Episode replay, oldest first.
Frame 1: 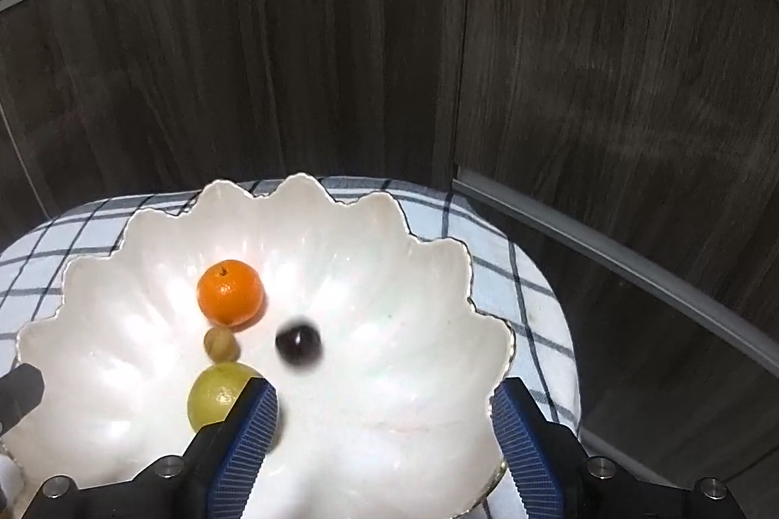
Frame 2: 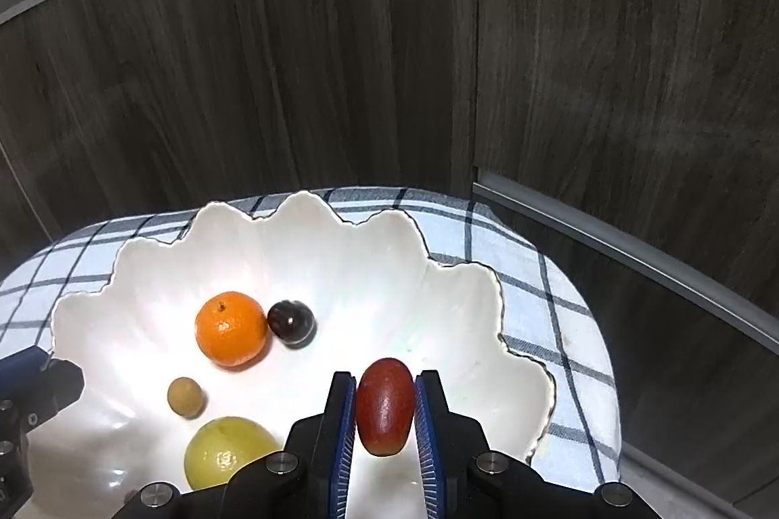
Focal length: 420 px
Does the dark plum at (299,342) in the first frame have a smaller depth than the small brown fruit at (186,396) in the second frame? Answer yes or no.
No

